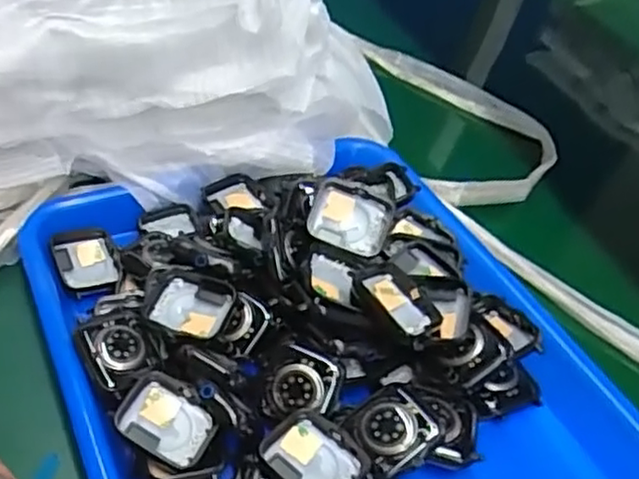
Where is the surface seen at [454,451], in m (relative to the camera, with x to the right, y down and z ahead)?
(0.060, 0.098, 0.318)

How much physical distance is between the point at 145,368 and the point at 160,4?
19.6 cm

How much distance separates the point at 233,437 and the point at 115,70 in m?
0.21

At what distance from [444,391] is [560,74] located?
72.0 cm

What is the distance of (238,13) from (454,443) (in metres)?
0.24

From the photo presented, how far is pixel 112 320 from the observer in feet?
1.06

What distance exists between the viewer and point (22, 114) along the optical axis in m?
0.35

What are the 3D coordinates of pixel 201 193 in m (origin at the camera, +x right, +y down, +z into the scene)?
(-0.075, -0.028, 0.415)

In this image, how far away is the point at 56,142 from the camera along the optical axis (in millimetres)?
385

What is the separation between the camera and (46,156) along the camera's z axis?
38.0cm

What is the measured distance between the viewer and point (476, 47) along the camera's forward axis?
1016 mm

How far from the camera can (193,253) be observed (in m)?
0.35

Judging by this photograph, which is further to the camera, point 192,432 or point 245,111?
point 245,111

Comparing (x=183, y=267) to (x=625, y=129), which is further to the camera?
(x=625, y=129)

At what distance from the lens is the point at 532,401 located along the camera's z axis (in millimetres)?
363

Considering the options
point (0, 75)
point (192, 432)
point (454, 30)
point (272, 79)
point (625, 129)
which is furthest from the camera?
point (454, 30)

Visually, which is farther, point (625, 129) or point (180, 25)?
point (625, 129)

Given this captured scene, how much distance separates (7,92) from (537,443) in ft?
1.07

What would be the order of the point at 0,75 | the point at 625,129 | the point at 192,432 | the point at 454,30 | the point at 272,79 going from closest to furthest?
the point at 192,432
the point at 0,75
the point at 272,79
the point at 625,129
the point at 454,30

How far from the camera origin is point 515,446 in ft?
1.15

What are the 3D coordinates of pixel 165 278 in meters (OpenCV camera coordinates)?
(-0.081, 0.021, 0.345)

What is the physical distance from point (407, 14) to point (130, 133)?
0.72 metres

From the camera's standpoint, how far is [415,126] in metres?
0.71
